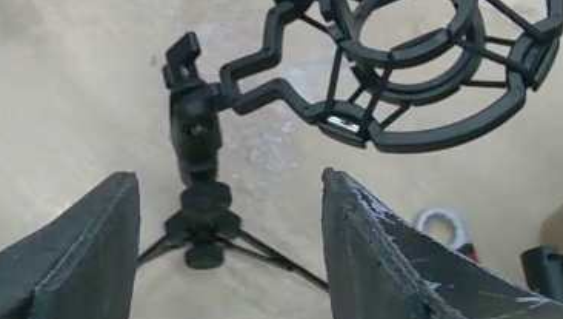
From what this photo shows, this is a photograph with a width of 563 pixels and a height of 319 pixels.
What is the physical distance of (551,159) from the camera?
46.9 cm

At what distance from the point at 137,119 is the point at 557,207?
0.28 m

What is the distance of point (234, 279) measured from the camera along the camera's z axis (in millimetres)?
418

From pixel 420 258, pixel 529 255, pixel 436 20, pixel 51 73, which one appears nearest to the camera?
pixel 420 258

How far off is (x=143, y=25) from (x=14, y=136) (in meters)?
0.12

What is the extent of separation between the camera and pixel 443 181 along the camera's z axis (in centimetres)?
45.5

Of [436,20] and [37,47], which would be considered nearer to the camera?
[37,47]

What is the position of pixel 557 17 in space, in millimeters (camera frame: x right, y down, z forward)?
(88, -46, 218)

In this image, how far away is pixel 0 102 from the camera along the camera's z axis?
1.461ft

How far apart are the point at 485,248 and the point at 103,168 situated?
25.1 cm

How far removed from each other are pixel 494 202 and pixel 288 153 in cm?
13.9

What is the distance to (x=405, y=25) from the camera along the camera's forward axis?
19.62 inches

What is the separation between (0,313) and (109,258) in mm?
44

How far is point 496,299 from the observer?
0.08m

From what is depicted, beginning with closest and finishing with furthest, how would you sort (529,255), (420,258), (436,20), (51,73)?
1. (420,258)
2. (529,255)
3. (51,73)
4. (436,20)

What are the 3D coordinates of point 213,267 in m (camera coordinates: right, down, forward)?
(-0.042, 0.064, 0.403)

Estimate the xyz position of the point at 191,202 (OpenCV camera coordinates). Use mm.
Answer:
(-47, 22, 348)

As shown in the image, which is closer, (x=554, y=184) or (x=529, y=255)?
(x=529, y=255)

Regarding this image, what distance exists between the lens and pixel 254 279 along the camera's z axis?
41.9cm

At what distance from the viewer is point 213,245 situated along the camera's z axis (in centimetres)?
37.9

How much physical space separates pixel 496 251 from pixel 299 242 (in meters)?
0.12

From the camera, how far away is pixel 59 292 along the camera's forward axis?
0.08m
